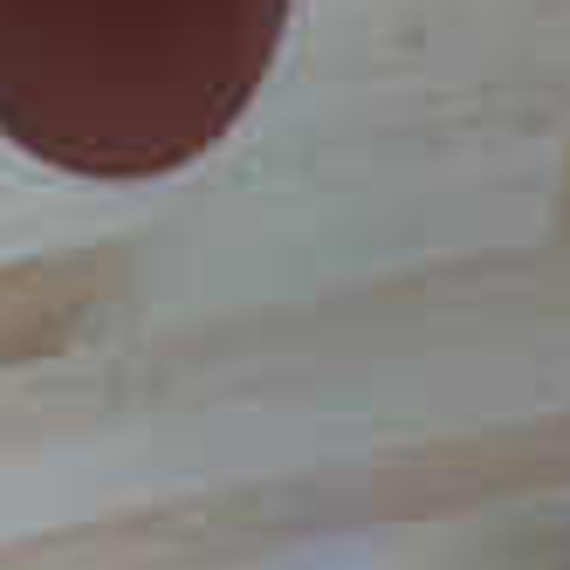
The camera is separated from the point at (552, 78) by 12.2 in.
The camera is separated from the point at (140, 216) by 12.7 in.
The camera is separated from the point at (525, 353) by 14.4 in.
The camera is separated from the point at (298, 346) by 14.0 in.
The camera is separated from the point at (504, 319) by 14.0 in.
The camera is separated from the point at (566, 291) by 13.9 in.
